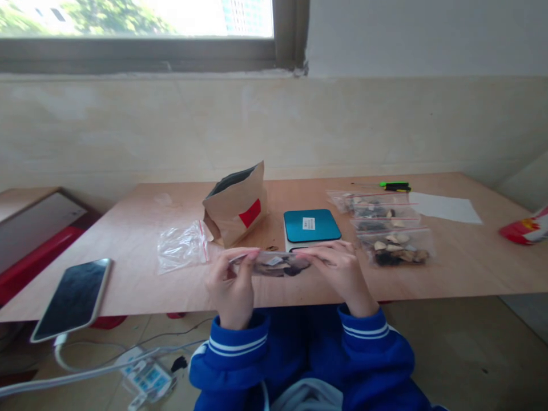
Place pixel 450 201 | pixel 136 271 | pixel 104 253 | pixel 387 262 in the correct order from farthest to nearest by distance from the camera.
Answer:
1. pixel 450 201
2. pixel 104 253
3. pixel 136 271
4. pixel 387 262

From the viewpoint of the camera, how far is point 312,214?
0.477 m

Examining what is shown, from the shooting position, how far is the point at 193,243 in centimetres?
44.8

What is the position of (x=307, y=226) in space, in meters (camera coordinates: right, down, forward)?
(0.083, 0.070, 0.443)

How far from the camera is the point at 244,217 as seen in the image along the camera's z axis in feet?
1.225

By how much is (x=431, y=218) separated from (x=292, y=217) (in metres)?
0.387

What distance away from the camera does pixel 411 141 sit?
550mm

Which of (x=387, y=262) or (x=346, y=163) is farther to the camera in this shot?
(x=346, y=163)

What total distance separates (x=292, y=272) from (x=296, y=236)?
13.1 cm

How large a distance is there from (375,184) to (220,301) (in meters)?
0.633

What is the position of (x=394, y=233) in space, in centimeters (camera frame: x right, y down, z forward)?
(27.7, 8.4, 39.6)

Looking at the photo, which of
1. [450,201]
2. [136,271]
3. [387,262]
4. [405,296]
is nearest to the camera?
[405,296]

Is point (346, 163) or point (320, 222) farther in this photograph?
point (346, 163)

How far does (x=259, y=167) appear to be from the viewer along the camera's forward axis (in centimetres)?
36.0

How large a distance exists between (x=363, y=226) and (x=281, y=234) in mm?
207

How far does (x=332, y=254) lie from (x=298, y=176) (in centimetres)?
46.2

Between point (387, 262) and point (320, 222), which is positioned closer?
point (387, 262)

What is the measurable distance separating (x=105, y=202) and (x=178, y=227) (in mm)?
435

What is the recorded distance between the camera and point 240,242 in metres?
0.458

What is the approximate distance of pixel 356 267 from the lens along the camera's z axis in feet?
0.795

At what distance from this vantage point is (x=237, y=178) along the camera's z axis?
0.312 meters

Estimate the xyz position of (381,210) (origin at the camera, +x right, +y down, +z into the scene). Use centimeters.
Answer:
(27.8, 1.9, 45.2)

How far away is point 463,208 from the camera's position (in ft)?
1.596
